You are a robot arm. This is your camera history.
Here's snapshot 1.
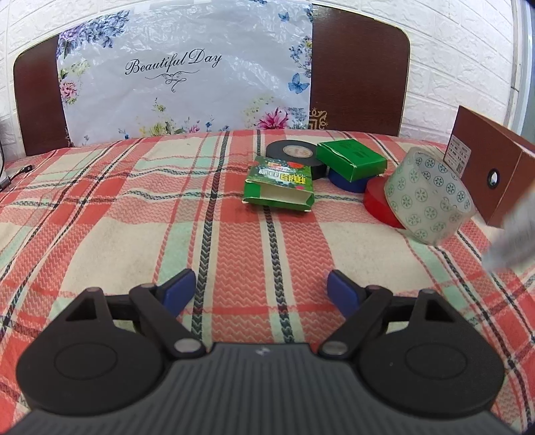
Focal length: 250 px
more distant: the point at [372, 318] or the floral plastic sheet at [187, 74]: the floral plastic sheet at [187, 74]
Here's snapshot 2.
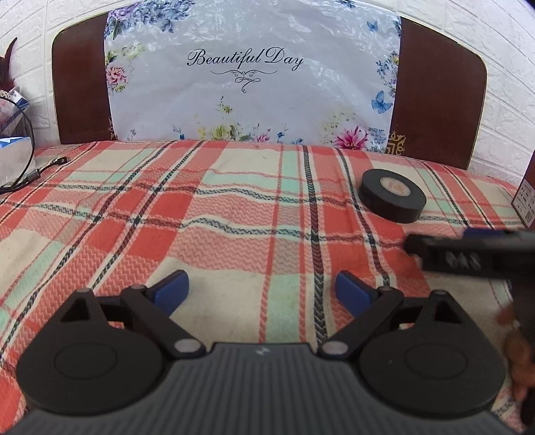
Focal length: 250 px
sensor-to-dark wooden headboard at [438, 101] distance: 30.0cm
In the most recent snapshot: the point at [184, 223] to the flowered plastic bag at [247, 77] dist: 24.2cm
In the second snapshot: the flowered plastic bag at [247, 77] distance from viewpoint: 31.6cm
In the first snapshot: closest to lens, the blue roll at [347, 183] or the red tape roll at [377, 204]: the red tape roll
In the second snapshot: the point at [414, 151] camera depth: 35.6cm
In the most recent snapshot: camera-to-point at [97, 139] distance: 37.7cm
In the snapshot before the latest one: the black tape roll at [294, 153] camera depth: 27.4cm
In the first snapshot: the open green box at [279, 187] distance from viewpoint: 20.5cm
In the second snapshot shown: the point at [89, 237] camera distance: 16.7cm
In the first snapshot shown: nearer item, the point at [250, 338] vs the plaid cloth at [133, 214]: the point at [250, 338]
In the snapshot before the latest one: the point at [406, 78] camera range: 37.0cm
